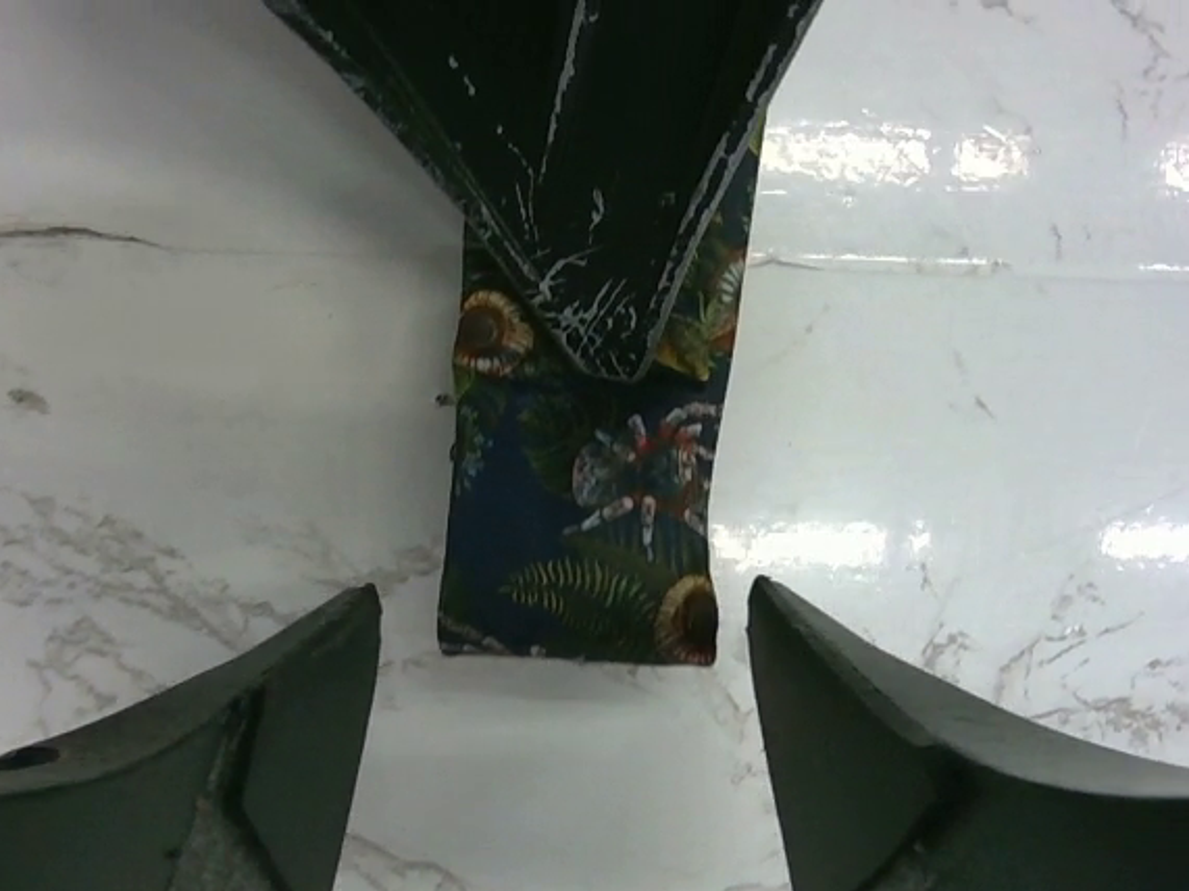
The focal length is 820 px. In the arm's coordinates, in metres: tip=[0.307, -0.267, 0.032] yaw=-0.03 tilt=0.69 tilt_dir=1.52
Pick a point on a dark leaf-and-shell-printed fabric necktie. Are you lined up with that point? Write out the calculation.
Dark leaf-and-shell-printed fabric necktie: at (579, 552)
Spot straight below the gripper: (561, 605)
Gap right in the image ~ 0.003 m
Gap up in the image ~ 0.013 m
Image right, in the arm's axes = (cos(yaw), sin(yaw)) = (cos(-0.03), sin(-0.03)) = (1.000, -0.030)
Image up, in the arm's axes = (-sin(yaw), cos(yaw)) = (0.030, 1.000)
Move = gap right * image right + gap up * image up = 0.003 * (1.000, -0.030) + 0.013 * (0.030, 1.000) = (0.003, 0.013) m
Goal = tip + move = (0.307, -0.267) + (0.003, 0.013) = (0.310, -0.254) m
Distance to move = sqrt(0.003**2 + 0.013**2) = 0.013 m
Lined up (within 0.02 m)? 0.013 < 0.02, so yes
